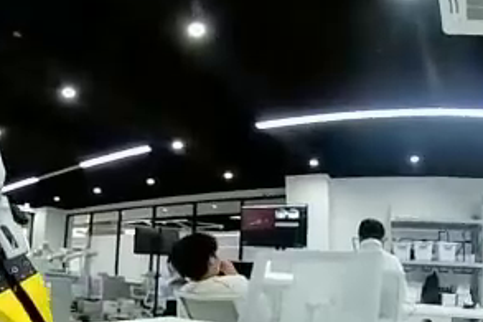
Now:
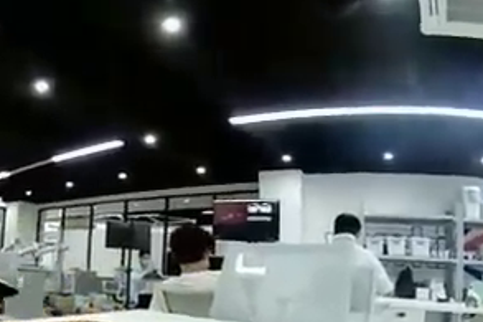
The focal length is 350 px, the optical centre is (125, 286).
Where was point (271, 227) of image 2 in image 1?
[298, 232]
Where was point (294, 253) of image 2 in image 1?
[321, 259]
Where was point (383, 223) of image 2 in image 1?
[410, 228]
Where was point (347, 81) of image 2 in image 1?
[371, 84]
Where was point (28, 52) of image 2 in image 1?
[52, 59]
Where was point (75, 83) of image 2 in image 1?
[102, 88]
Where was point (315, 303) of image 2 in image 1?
[344, 310]
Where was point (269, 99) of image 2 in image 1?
[295, 103]
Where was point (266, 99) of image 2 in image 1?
[292, 103]
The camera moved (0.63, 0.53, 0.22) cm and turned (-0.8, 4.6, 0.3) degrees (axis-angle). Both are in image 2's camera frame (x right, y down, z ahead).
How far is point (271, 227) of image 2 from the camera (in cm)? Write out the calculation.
Same point in image 1: (298, 232)
Lens distortion: too large to triangulate
Depth by eye ≈ 290.6 cm
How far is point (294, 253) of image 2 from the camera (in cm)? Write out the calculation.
Same point in image 1: (321, 259)
Lens distortion: too large to triangulate
Depth by eye ≈ 100.2 cm
